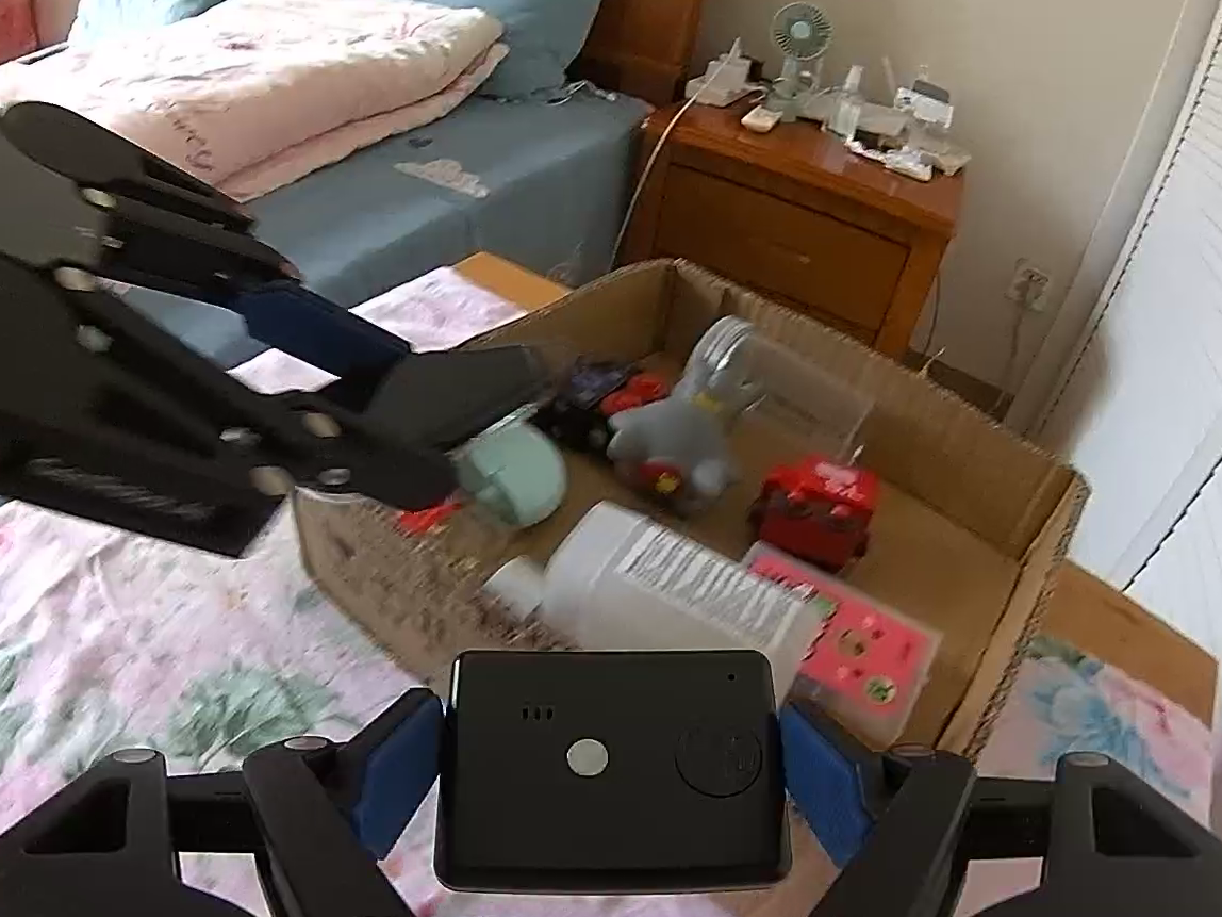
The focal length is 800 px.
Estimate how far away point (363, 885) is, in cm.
6.4
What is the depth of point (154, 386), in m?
0.13
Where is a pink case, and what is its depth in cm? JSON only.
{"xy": [864, 649], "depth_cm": 29.3}
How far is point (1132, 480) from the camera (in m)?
0.84
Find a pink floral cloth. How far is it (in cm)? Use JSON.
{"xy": [2, 670], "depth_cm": 26.0}
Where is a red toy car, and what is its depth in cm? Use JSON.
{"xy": [816, 505], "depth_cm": 33.5}
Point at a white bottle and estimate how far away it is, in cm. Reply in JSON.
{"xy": [673, 590], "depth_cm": 24.1}
